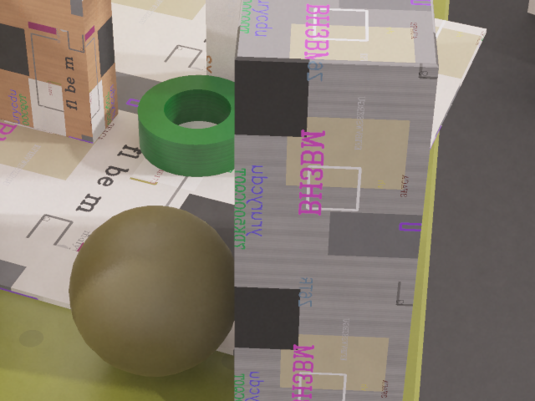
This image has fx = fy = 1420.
<question>Distance of the spot at pixel (328, 236) from the lens?</question>
<answer>approx. 44.3 cm</answer>
<question>whether the spot at pixel (332, 251) is farther from the viewer than the ball @ (153, 291)</question>
<answer>no</answer>
<question>Judging by depth only, is the spot at pixel (217, 164) nearer to the viewer than the spot at pixel (296, 338)?</question>
<answer>no</answer>
<question>Give the depth of the spot at pixel (103, 89) relative to the camera.</question>
<answer>approx. 67.7 cm</answer>
<question>What's the camera depth reading for the spot at pixel (466, 286)?</question>
<answer>approx. 171.1 cm</answer>
<question>The spot at pixel (217, 164) from the ball @ (153, 291), distance?</question>
<answer>approx. 15.0 cm</answer>
<question>What distance is the spot at pixel (81, 269) from the camera at?</question>
<answer>approx. 53.7 cm</answer>
